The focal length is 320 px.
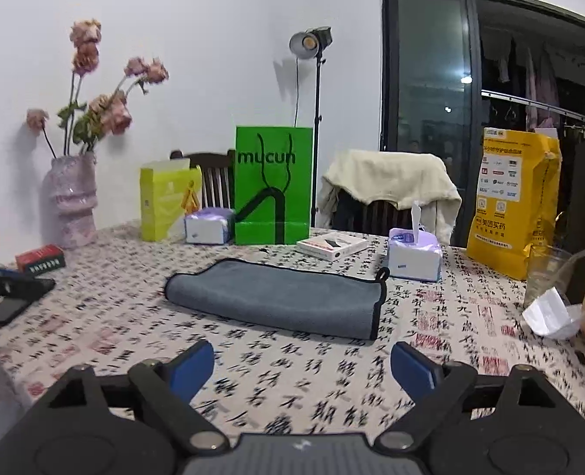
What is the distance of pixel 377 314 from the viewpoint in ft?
1.129

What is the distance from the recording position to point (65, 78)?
64.6 cm

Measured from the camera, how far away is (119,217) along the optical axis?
3.149 feet

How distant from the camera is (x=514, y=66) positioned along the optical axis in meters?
2.328

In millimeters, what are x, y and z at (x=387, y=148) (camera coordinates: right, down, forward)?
(626, -606, 2029)

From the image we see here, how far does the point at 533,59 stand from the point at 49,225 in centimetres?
381.7

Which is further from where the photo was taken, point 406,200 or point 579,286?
point 406,200

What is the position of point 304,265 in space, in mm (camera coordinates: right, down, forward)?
(22, 53, 600)

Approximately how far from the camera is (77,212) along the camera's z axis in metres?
0.679

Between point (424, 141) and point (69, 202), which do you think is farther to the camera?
point (424, 141)

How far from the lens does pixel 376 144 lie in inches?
78.54

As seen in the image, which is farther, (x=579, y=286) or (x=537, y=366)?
(x=579, y=286)

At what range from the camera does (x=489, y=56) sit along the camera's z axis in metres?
2.441

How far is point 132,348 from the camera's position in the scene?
319mm

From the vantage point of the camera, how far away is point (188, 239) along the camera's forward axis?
2.370 feet

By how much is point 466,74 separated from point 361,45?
730 mm

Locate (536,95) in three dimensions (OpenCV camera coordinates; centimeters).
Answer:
(234.4, -148.1, 225.3)

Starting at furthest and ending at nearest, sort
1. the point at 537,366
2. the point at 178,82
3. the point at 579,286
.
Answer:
the point at 178,82
the point at 579,286
the point at 537,366

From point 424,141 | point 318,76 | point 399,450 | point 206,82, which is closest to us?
point 399,450

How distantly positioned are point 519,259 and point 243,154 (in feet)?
2.042

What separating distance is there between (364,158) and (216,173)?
2.277 feet

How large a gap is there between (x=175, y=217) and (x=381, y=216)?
102.0cm

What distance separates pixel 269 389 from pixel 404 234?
0.404 m
